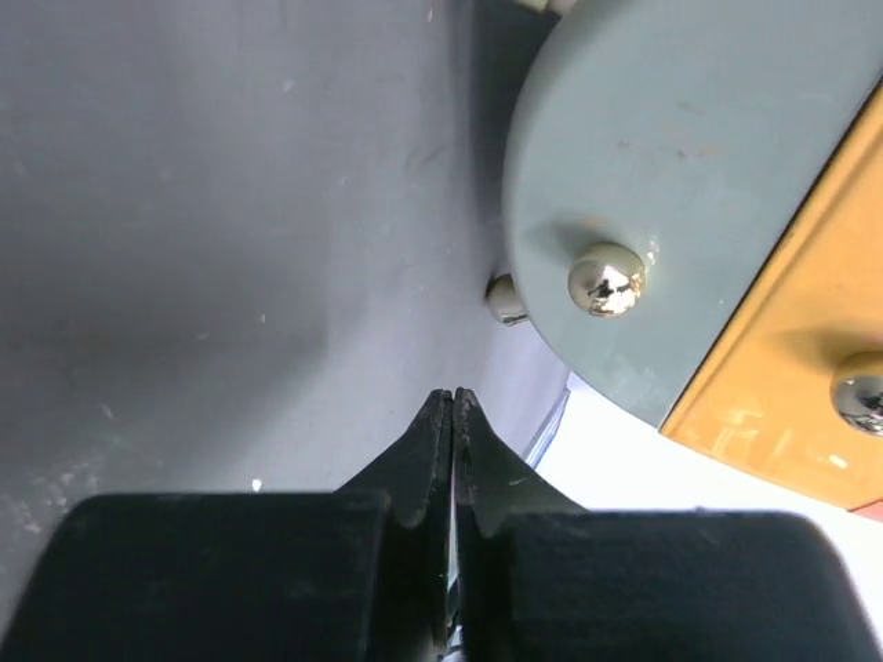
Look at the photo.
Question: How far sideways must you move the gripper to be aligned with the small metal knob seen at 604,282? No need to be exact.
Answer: From here, 5 centimeters right.

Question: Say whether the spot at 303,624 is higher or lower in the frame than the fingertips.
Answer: The spot at 303,624 is lower in the frame.

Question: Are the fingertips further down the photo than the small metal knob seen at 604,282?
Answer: Yes.

